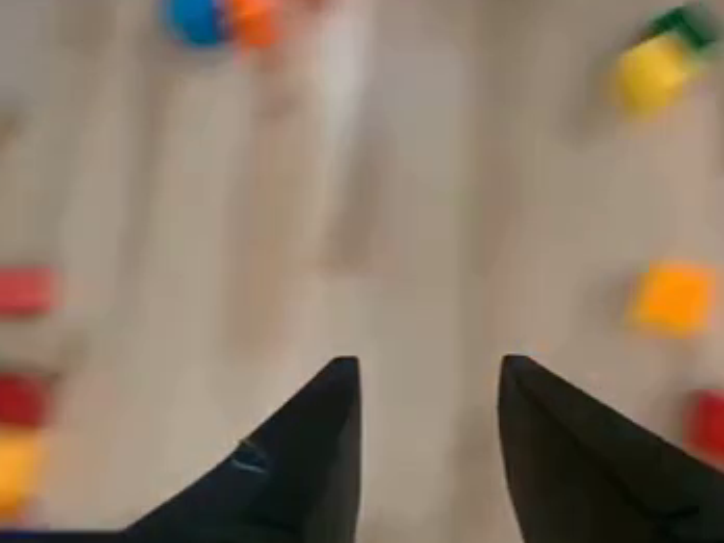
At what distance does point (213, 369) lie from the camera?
362mm

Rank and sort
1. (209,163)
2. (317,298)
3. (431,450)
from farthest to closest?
(209,163) → (317,298) → (431,450)

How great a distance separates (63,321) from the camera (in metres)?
0.37

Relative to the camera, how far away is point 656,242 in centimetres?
37.3

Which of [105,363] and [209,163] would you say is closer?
[105,363]

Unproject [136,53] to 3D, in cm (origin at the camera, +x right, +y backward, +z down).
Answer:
(-14.0, -42.4, -13.6)

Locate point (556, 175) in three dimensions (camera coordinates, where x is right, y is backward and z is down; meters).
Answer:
(0.112, -0.387, -0.055)

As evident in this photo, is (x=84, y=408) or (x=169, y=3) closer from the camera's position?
(x=84, y=408)

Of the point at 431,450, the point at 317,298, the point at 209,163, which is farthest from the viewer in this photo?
the point at 209,163

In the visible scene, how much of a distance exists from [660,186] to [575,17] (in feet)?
0.40

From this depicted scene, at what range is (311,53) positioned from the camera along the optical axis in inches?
16.48

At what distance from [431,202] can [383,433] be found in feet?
0.43

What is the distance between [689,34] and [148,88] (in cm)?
32.3

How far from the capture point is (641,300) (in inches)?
13.52

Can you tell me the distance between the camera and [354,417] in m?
0.09

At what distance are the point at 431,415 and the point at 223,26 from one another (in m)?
0.26

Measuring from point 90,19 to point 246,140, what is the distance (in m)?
0.14

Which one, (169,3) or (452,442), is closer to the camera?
(452,442)

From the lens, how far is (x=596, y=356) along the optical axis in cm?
35.5

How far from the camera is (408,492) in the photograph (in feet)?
1.11

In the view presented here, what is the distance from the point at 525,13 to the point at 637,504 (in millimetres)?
411

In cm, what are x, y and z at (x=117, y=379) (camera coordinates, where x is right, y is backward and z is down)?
(-13.0, -36.2, 5.7)

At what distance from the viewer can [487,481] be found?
338 mm
